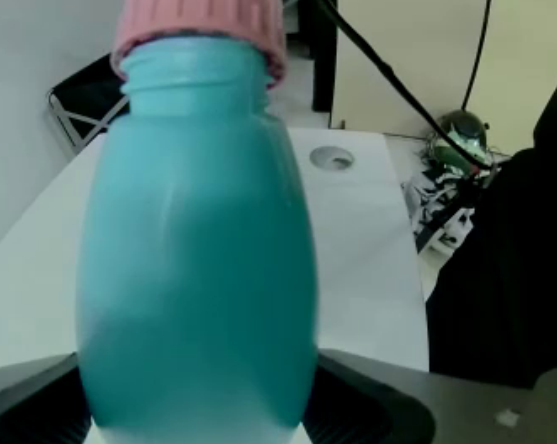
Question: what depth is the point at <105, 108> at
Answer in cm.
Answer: Its depth is about 86 centimetres.

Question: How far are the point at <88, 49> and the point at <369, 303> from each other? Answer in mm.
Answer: Straight line: 1709 millimetres.

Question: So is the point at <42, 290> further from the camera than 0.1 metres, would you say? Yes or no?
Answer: Yes

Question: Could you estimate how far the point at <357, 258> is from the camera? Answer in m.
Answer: That's 0.28 metres.

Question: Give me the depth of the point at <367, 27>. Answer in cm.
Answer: Close to 132 centimetres.

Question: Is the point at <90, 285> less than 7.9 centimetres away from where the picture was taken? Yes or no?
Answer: Yes

